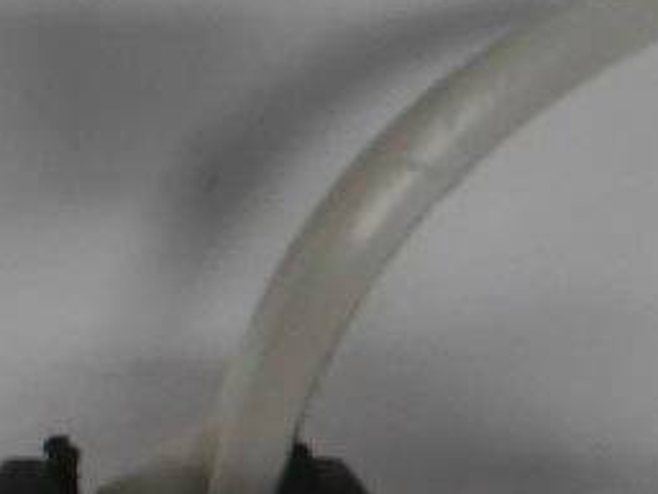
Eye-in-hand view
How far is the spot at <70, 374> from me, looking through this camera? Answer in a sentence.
The camera sees the spot at <70, 374> at a depth of 16.5 centimeters.
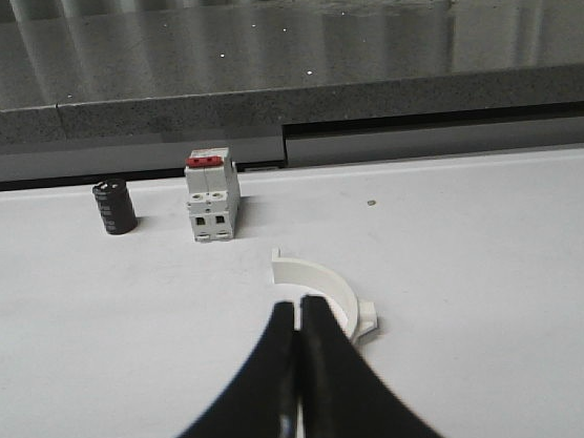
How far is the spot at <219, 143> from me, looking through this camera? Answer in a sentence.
The camera sees the spot at <219, 143> at a depth of 57.4 centimeters.
